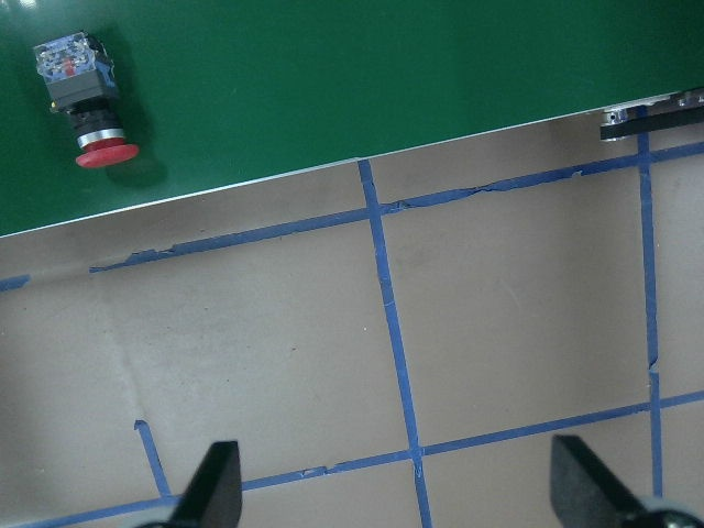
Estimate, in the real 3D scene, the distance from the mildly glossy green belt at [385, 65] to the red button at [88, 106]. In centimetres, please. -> Somewhere around 19.7 centimetres.
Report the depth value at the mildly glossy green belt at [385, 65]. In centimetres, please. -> Approximately 34.6 centimetres.
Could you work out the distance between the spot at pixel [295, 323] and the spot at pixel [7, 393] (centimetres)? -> About 26.9 centimetres apart.
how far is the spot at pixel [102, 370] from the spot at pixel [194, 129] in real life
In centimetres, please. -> approx 24.8 centimetres
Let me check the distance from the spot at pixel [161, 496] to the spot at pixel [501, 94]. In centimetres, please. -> Roughly 47.1 centimetres.
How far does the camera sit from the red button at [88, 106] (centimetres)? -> 32.8 centimetres.
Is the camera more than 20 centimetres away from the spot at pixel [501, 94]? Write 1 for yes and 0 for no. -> 1
